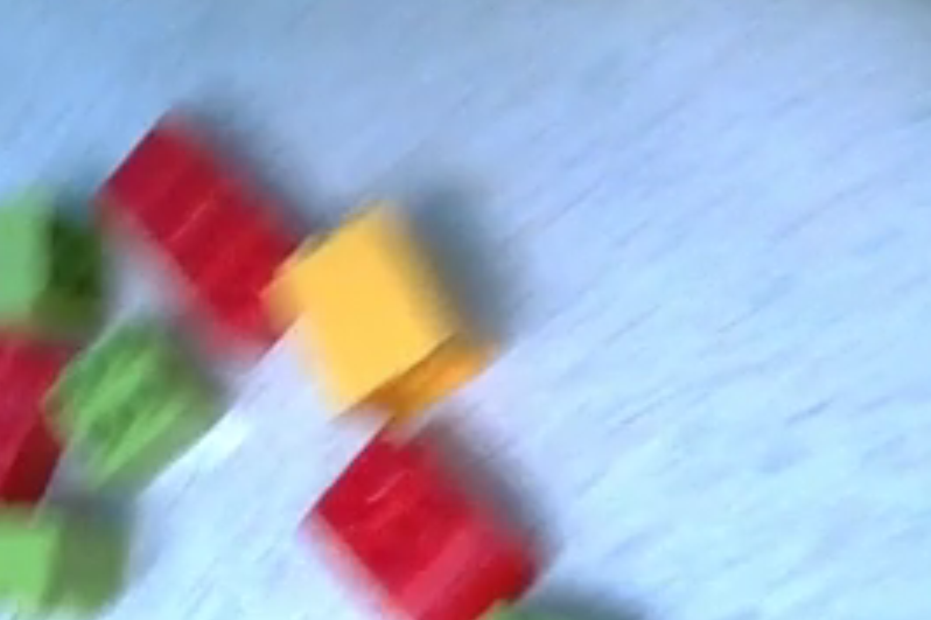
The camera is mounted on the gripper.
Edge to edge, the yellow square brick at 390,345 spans 4 cm.
